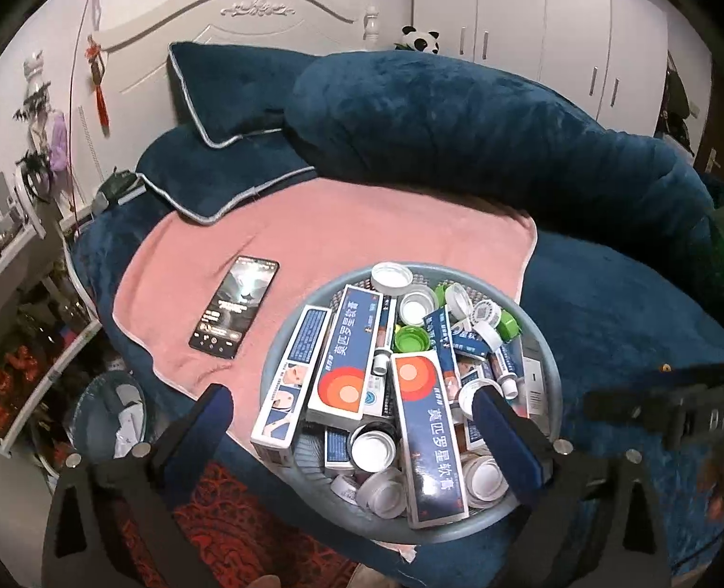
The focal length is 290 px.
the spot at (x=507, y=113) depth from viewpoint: 41.9 centimeters.
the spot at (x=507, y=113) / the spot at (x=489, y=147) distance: 8.6 centimeters.
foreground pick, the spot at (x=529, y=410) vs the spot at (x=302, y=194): The spot at (x=529, y=410).
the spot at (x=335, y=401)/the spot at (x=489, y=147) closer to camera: The spot at (x=335, y=401).
